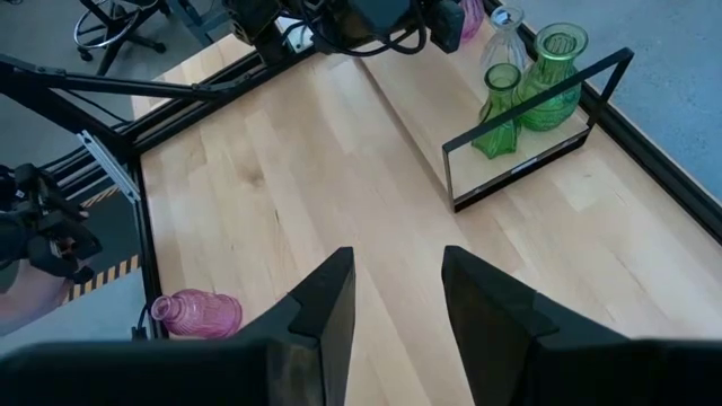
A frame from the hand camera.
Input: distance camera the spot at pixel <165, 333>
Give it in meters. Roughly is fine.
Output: I'd estimate 0.57 meters.
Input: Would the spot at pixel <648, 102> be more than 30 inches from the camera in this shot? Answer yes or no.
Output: Yes.
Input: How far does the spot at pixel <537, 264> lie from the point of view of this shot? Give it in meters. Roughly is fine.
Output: 0.46 meters.
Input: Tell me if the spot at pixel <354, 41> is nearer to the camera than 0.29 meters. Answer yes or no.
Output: No.
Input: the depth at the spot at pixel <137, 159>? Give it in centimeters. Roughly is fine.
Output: I'd say 74 centimeters.
